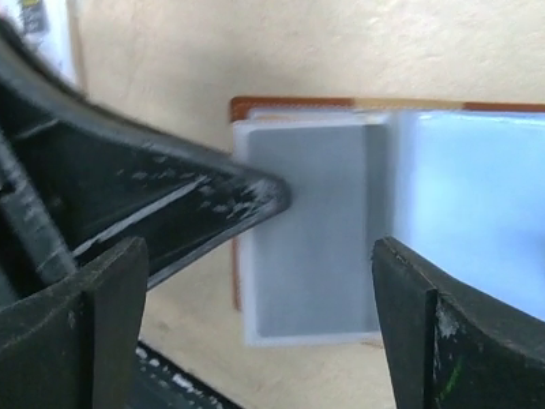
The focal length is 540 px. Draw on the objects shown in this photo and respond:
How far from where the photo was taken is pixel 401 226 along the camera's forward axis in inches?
8.04

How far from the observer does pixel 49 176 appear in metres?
0.164

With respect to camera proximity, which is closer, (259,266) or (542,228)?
(542,228)

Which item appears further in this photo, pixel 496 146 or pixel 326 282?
pixel 326 282

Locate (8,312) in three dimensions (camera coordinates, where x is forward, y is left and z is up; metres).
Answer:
(0.092, 0.046, -0.019)

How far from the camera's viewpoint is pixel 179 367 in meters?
0.302

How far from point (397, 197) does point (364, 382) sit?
90 millimetres

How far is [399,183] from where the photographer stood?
20.1 cm

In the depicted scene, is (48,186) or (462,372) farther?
(48,186)

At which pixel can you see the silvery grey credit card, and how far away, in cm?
(309, 254), 22.2 cm

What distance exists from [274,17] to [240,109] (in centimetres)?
4.3

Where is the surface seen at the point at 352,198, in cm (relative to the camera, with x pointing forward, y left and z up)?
(21.0, -3.1, 0.2)

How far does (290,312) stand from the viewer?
23.4 centimetres

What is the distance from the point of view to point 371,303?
0.726ft

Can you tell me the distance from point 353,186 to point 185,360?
152 millimetres

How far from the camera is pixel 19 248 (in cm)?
15.4

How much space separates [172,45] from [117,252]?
15.7cm

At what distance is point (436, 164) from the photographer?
192 millimetres
